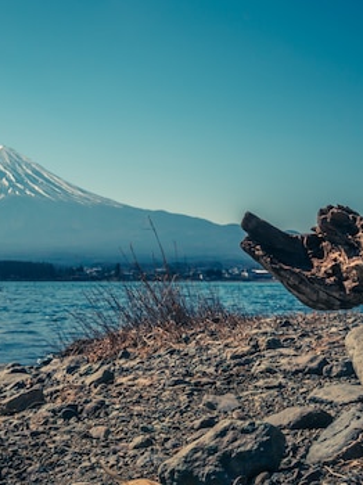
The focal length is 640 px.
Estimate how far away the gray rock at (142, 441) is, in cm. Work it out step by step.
Endpoints: (128, 445), (153, 439)
True size: about 18.5 cm
Size in the image = sqrt((153 - 128)^2 + (445 - 439)^2) = 26 px
Depth = focal length * true size / size in the image = 640 * 18.5 / 26 = 455.4 cm
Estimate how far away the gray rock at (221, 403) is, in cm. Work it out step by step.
Endpoints: (202, 404), (240, 402)
True size: about 31.0 cm
Size in the image = sqrt((240 - 202)^2 + (404 - 402)^2) = 38 px
Depth = focal length * true size / size in the image = 640 * 31.0 / 38 = 522.1 cm
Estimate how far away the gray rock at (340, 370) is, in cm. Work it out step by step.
Endpoints: (322, 372), (353, 368)
True size: about 26.2 cm
Size in the image = sqrt((353 - 322)^2 + (372 - 368)^2) = 31 px
Depth = focal length * true size / size in the image = 640 * 26.2 / 31 = 540.9 cm
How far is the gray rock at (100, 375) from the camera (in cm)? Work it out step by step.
Endpoints: (85, 381), (114, 376)
True size: about 33.0 cm
Size in the image = sqrt((114 - 85)^2 + (381 - 376)^2) = 29 px
Depth = focal length * true size / size in the image = 640 * 33.0 / 29 = 728.3 cm
